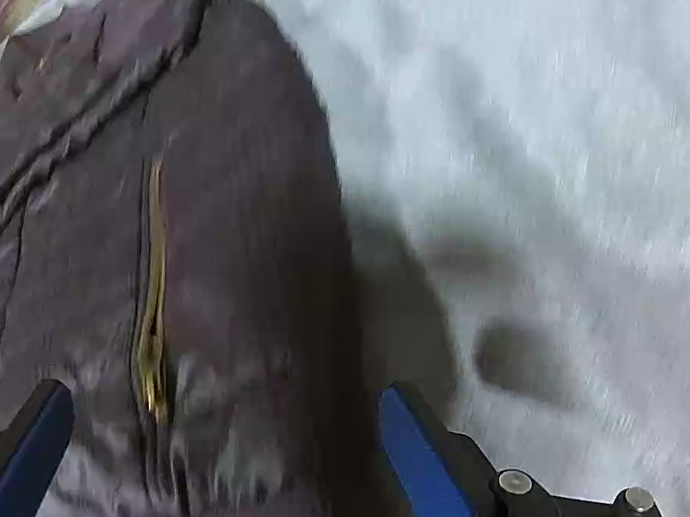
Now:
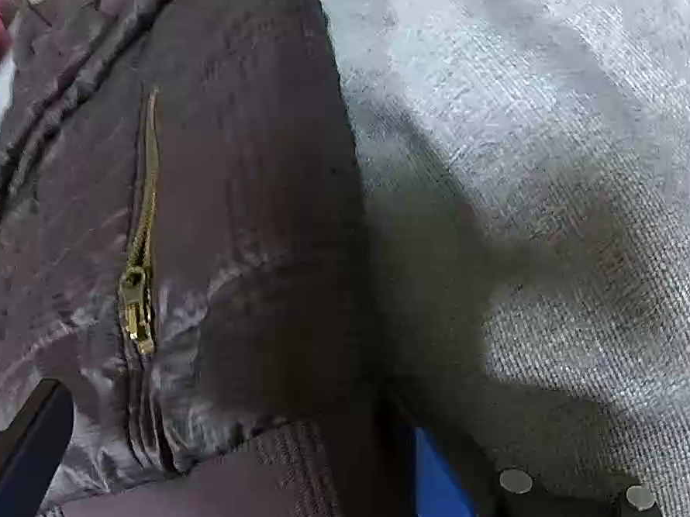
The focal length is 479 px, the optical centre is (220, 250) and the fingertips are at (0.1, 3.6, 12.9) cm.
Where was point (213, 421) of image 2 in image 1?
[235, 481]
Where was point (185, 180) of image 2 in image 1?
[196, 261]
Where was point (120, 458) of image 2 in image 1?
[136, 504]
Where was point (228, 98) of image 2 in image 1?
[237, 187]
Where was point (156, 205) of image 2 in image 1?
[166, 280]
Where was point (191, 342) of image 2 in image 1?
[214, 418]
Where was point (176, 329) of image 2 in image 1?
[196, 402]
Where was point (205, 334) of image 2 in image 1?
[225, 419]
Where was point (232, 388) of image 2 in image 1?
[255, 457]
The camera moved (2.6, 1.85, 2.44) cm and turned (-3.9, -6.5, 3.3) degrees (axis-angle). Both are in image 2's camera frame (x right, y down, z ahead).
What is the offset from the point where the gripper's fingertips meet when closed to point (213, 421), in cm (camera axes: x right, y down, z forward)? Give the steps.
Match in image 1: (235, 481)
Lens distortion: large, but it mostly cancels out here
Without the rotation = (235, 481) rotated by (3.9, 6.5, -3.3) degrees = (301, 442)
Shift in x = 301 − 213 = 88 px
Pixels from centre = 301 − 220 = 81 px
Depth = (focal length × move right − pixels from centre × move ahead) ÷ shift = (479 × 2.6 − 81 × 2.44) ÷ 88 = (1245.4 − 197.64) ÷ 88 = 1047.76 ÷ 88 = 11.9 cm
Right of the camera ≈ -0.2 cm
Down from the camera ≈ 4.5 cm
Offset = (right, down, depth) − fingertips = (-0.2, 4.5, 11.9) − (0.1, 3.6, 12.9) = (-0.3, 0.9, -1.0) cm
Would the fingertips close on that exact spot? yes
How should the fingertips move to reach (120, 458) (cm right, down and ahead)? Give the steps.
Match in image 1: (136, 504)
Lens distortion: large, but it mostly cancels out here
Without the rotation = (136, 504) rotated by (3.9, 6.5, -3.3) degrees = (206, 464)
Shift in x = 206 − 120 = 86 px
Pixels from centre = 206 − 220 = -14 px
Depth = (focal length × move right − pixels from centre × move ahead) ÷ shift = (479 × 2.6 − (-14) × 2.44) ÷ 86 = (1245.4 − (-34.16)) ÷ 86 = 1279.56 ÷ 86 = 14.9 cm
Right of the camera ≈ -3.4 cm
Down from the camera ≈ 7.1 cm
Offset = (right, down, depth) − fingertips = (-3.4, 7.1, 14.9) − (0.1, 3.6, 12.9) = (-3.5, 3.5, 2.0) cm
Would the fingertips close on that exact spot? no
